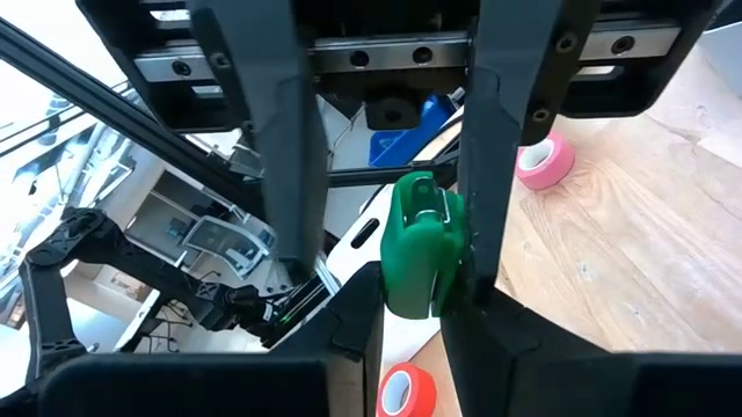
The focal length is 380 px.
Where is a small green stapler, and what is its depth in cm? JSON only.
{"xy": [420, 236], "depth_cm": 8.0}
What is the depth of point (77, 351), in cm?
48.4
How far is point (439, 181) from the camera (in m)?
0.55
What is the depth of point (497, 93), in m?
0.09
